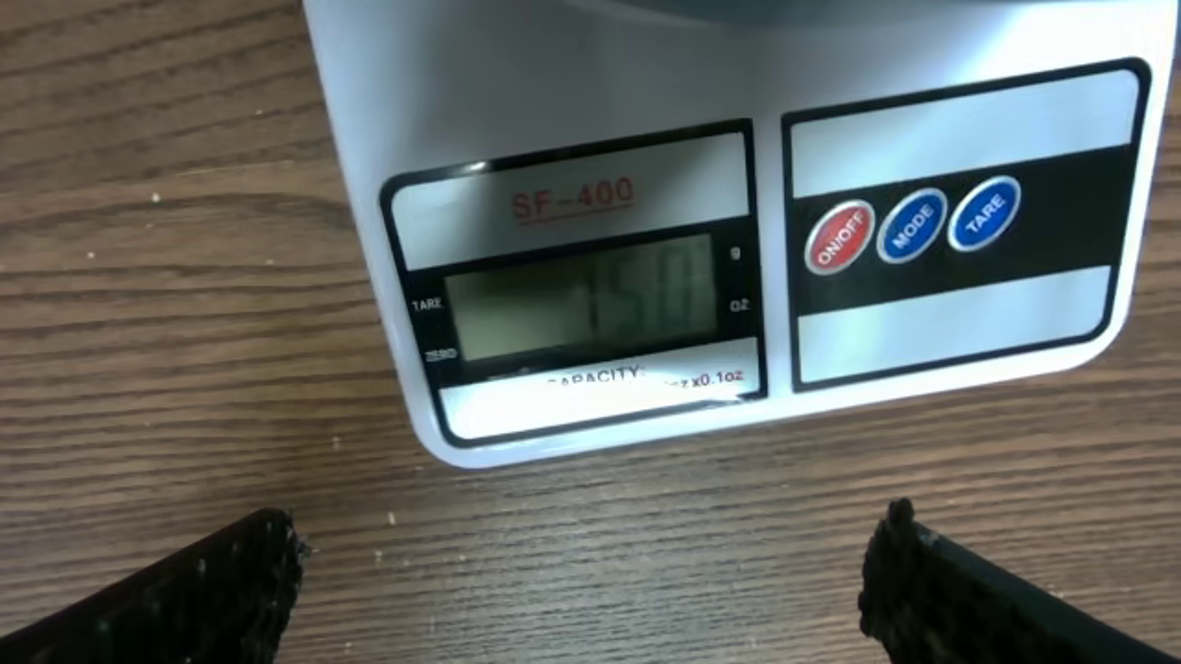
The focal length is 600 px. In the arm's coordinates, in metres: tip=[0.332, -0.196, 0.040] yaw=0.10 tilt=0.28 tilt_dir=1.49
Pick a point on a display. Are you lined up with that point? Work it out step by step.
Display: at (582, 294)
Where the gripper would land: (580, 464)
Error right in the picture: about 0.000 m
Error up in the picture: about 0.037 m
Picture right, in the arm's axes = (cos(yaw), sin(yaw)) = (cos(0.10), sin(0.10)) = (0.995, 0.100)
Picture up, in the arm's axes = (-sin(yaw), cos(yaw)) = (-0.100, 0.995)
Move = error right * picture right + error up * picture up = 0.000 * (0.995, 0.100) + 0.037 * (-0.100, 0.995) = (-0.004, 0.037) m
New position = tip + move = (0.332, -0.196) + (-0.004, 0.037) = (0.328, -0.159) m
Distance to move = sqrt((-0.004)^2 + 0.037^2) = 0.037 m
Lined up (within 0.02 m)? 0.037 >= 0.02, so no
